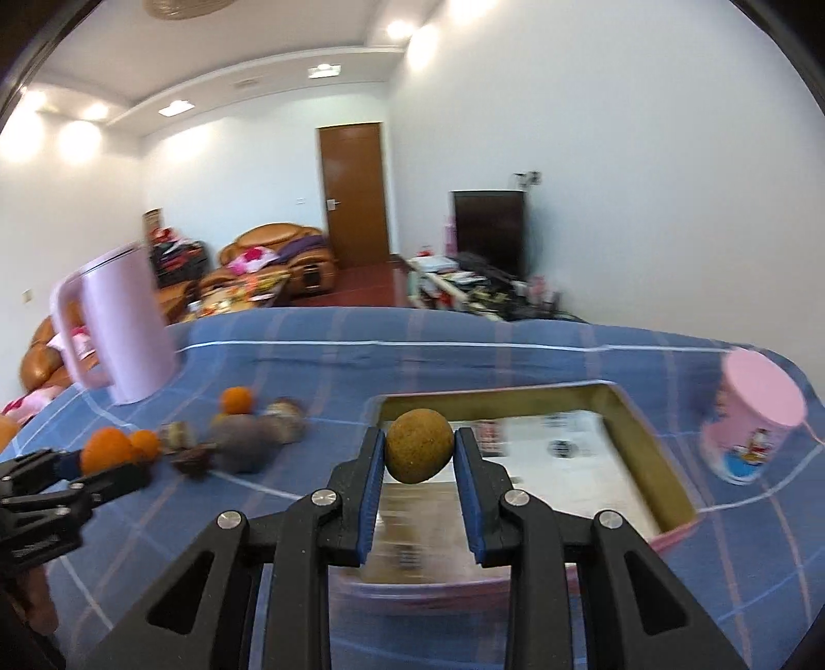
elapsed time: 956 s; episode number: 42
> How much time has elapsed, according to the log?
The elapsed time is 956 s.
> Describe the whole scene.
A black gripper holds a small round fruit above an open rectangular box on a table with a blue plaid cloth. A light purple pitcher, some fruit and a pink-lidded container are also on the table. Behind it is a living room with brown leather sofas, a television and a brown door.
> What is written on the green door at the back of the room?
The door at the back is brown, not green, and no writing can be seen on it.
> How far does the open pink tin box @ (671, 485) lie from the point of view of this shot (m)? Format: JSON
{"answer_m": 0.140}
> Where along the depth axis is the small brownish-green fruit @ (419, 452), counting from the camera (m)? Format: JSON
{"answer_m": 0.108}
> Looking at the picture, what's the actual width of the small brownish-green fruit @ (419, 452) (m)? Format: JSON
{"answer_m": 0.025}
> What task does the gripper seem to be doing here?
Moving a small round fruit over an open box
